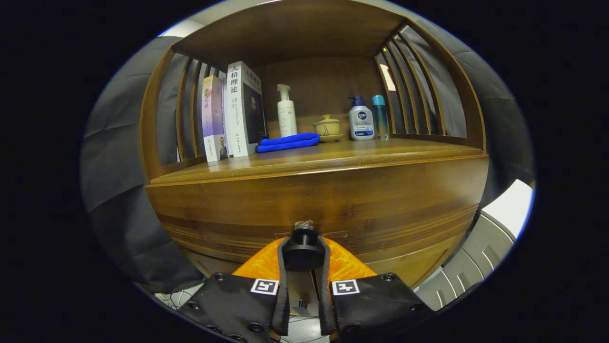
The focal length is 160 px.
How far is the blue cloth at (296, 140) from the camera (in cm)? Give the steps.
Physical size ~ 13.8 cm
Edges: (256, 147), (320, 137)
Size in the image = sqrt((320 - 256)**2 + (147 - 137)**2) = 65 px
Depth = focal length * physical size / size in the image = 160 * 13.8 / 65 = 34.0 cm
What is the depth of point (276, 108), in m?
0.440
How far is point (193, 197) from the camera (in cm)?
15.5
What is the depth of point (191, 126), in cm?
27.2
